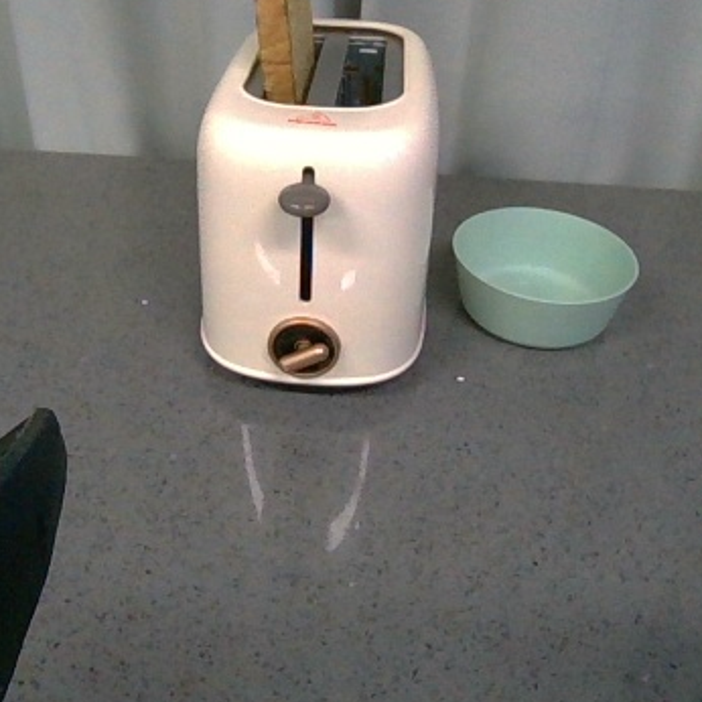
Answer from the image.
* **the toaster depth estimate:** 378 mm
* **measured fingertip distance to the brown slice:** 368 mm
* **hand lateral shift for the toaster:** left 5 mm
